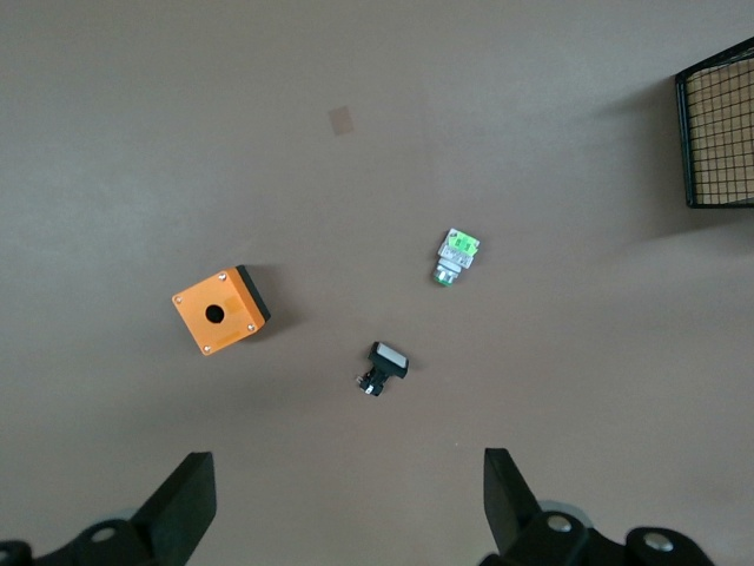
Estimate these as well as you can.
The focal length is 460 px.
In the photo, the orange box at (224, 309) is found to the left of the gripper.
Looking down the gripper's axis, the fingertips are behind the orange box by 34.4 cm.
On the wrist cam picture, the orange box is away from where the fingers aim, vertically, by 0.8 cm up.
